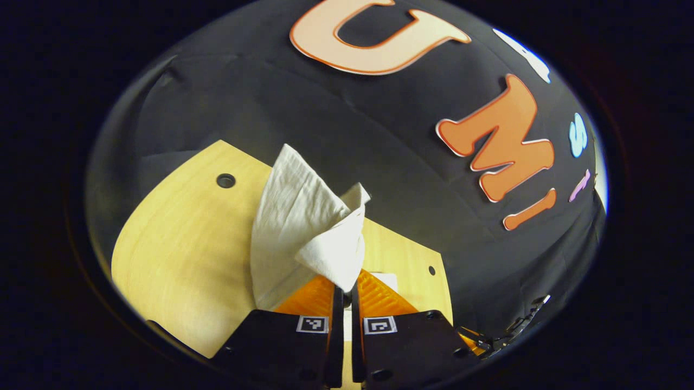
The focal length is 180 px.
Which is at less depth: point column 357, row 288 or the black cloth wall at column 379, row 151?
point column 357, row 288
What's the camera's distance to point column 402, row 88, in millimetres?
255
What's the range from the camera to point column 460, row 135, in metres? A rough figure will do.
0.29
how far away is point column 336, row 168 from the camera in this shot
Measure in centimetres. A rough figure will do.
48
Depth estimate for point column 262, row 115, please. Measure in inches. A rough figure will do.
15
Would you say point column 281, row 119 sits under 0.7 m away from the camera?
Yes.
